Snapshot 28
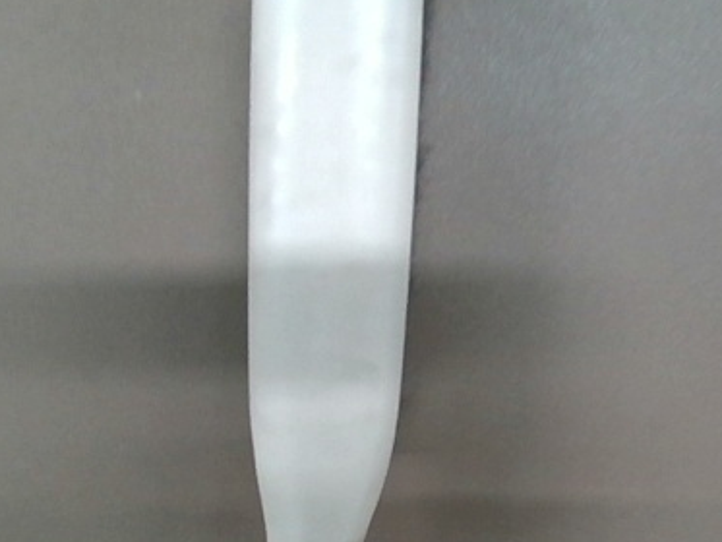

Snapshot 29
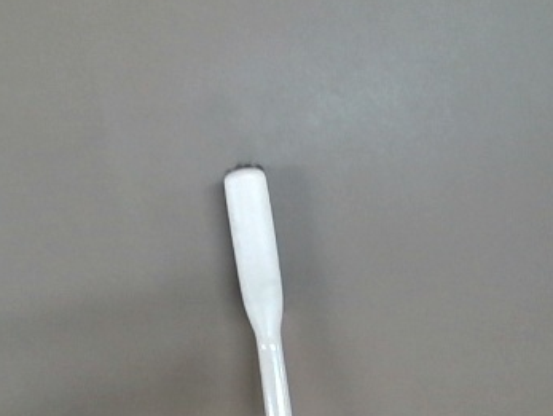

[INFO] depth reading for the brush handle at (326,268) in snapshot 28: 17.8 cm.
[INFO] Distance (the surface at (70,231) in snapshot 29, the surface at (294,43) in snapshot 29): 27.8 cm.
